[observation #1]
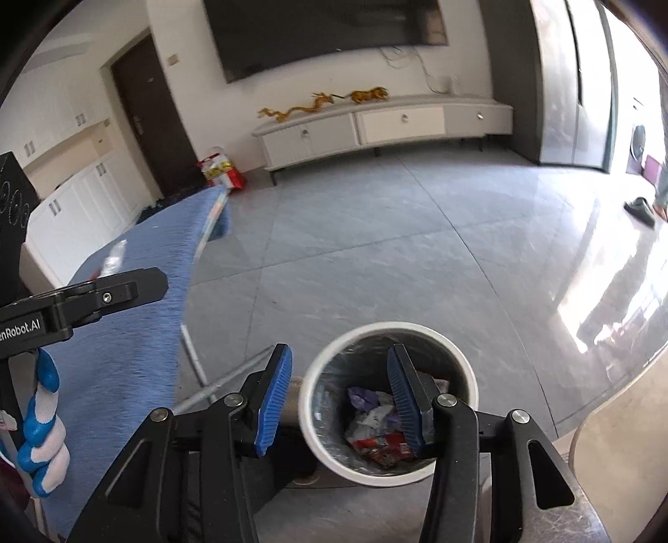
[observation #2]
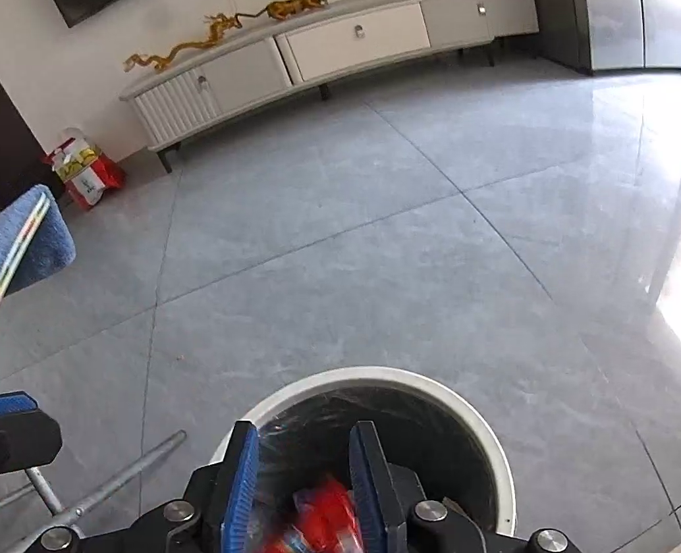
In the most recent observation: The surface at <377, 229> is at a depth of 3 feet.
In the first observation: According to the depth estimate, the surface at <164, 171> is 7 feet from the camera.
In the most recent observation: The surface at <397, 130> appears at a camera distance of 4 feet.
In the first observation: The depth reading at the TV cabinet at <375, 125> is 5 feet.
